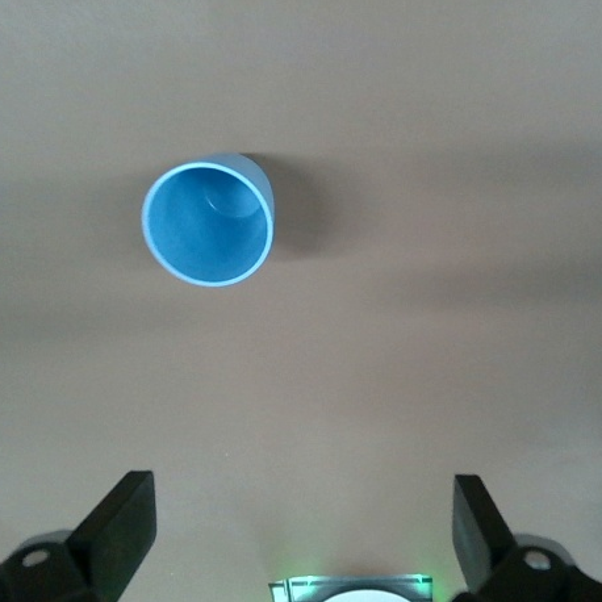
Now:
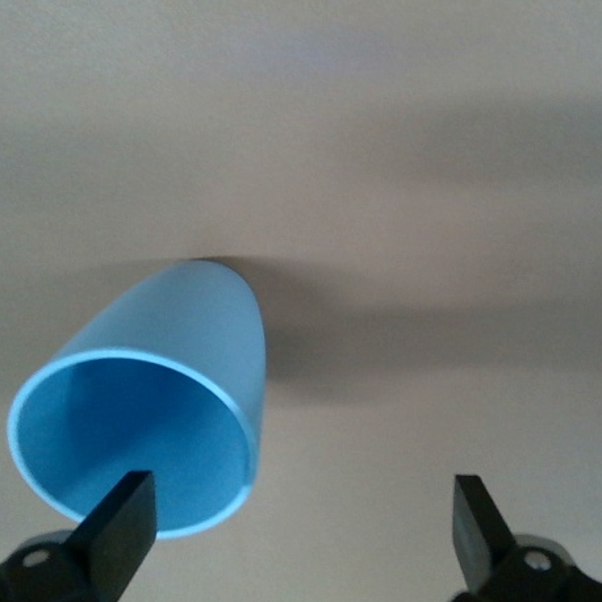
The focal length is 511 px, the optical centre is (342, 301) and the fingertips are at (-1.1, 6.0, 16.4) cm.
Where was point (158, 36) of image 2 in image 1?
[208, 16]
